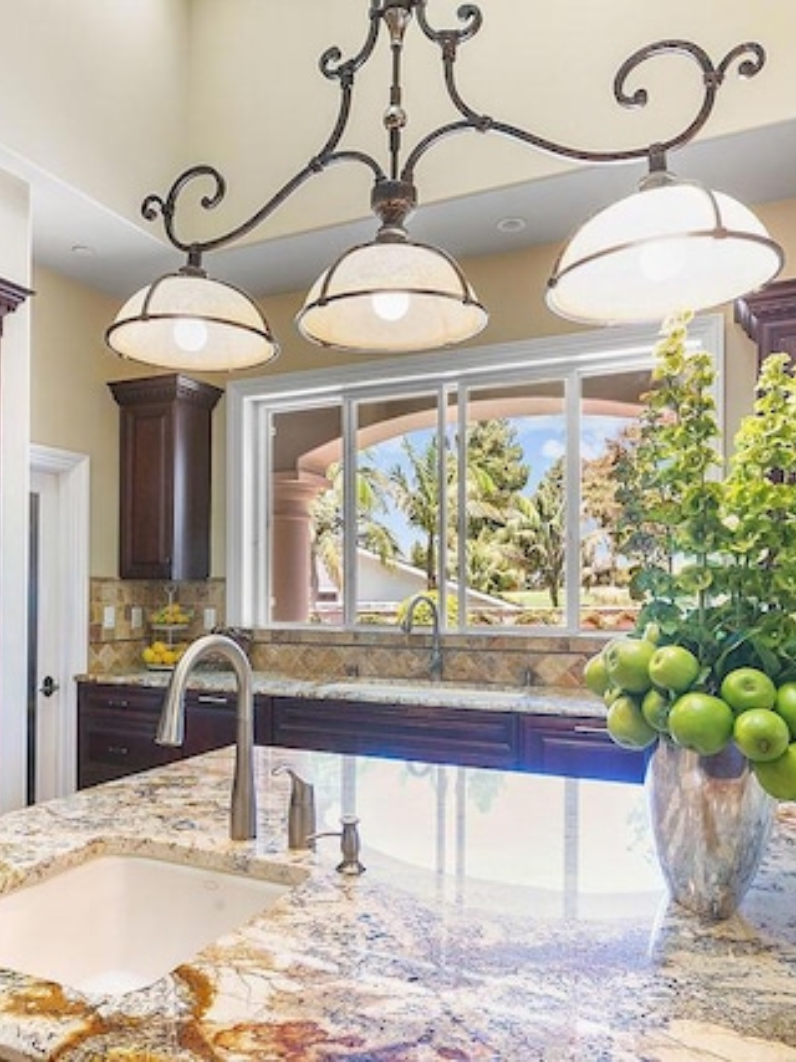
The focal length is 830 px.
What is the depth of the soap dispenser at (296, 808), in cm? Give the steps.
Edge pixels: (292, 769), (304, 850)
Actual size ≈ 14.4 cm
Size in the image = √((304 - 292)² + (850 - 769)²) = 82 px
Distance from the camera = focal length · actual size / size in the image = 830 · 14.4 / 82 = 145.8 cm
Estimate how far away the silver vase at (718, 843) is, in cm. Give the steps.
Edge pixels: (719, 753), (719, 922)
Actual size ≈ 22.5 cm
Size in the image = 922 - 753 = 169 px
Distance from the camera = focal length · actual size / size in the image = 830 · 22.5 / 169 = 110.5 cm
